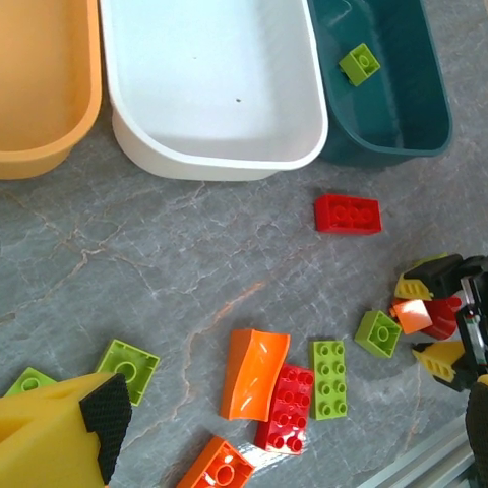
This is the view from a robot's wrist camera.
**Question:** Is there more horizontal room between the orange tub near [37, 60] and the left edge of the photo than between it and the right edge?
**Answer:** no

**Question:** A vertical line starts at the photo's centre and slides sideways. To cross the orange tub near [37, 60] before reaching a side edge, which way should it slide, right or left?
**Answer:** left

